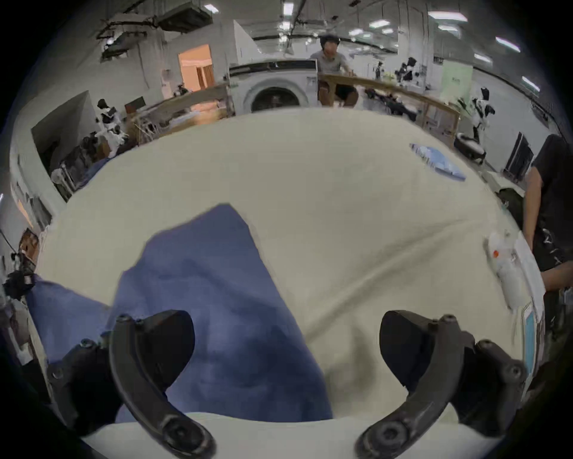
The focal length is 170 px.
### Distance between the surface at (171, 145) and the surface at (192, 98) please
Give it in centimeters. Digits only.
88.7

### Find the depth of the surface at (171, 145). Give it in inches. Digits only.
18.3

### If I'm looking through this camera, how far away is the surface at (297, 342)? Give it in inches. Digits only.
4.5

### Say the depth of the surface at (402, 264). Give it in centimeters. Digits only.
15.1

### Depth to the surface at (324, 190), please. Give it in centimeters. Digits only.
23.3

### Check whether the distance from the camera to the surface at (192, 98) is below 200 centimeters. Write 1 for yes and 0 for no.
1

